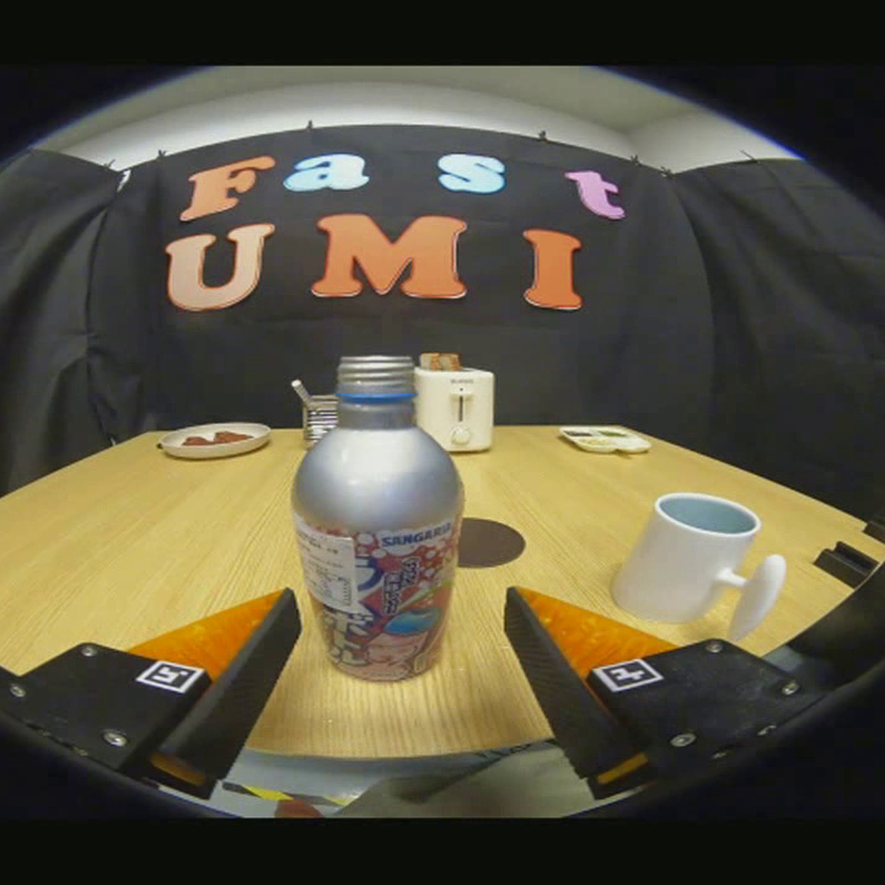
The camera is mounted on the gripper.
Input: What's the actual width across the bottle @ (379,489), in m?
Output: Looks like 0.060 m.
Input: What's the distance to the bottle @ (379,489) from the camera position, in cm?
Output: About 12.7 cm.
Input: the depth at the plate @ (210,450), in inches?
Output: 24.2 in.
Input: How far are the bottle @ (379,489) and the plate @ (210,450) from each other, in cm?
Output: Around 56.8 cm.
